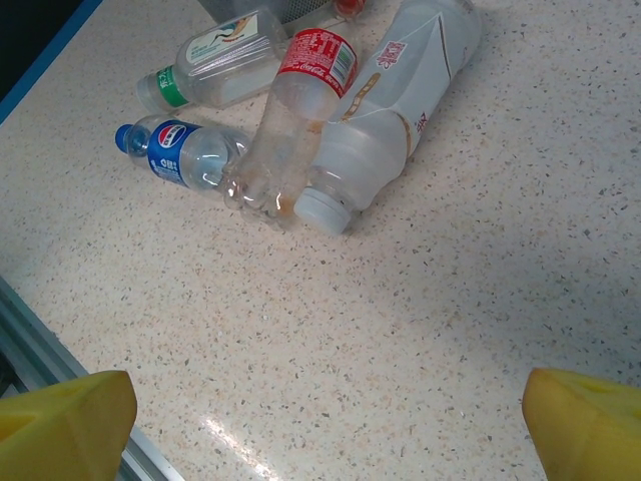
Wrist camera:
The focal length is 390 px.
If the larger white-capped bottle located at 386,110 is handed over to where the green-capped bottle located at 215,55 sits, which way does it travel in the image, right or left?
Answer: left
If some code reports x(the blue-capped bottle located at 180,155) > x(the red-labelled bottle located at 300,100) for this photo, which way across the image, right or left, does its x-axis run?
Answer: left
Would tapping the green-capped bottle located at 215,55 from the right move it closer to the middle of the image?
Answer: no
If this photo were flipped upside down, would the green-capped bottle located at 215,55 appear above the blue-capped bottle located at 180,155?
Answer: no
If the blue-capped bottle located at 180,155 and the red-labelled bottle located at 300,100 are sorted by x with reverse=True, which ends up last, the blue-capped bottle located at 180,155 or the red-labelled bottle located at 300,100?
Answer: the blue-capped bottle
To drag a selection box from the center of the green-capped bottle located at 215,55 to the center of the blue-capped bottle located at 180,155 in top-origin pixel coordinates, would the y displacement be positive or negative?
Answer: positive
